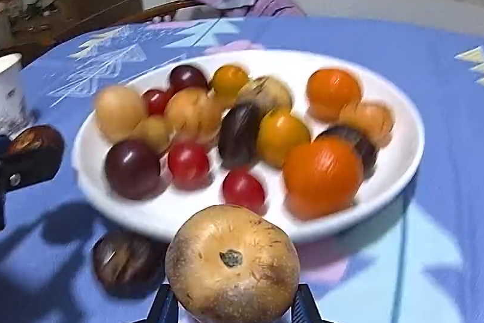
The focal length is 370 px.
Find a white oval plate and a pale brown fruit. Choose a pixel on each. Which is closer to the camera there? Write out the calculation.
White oval plate: at (271, 63), depth ~ 34.9 cm
Pale brown fruit: at (231, 264), depth ~ 11.2 cm
Depths: 11.2 < 34.9
Closer: pale brown fruit
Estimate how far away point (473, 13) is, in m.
1.004
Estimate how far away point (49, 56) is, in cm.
56.0
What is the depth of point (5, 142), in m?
0.193
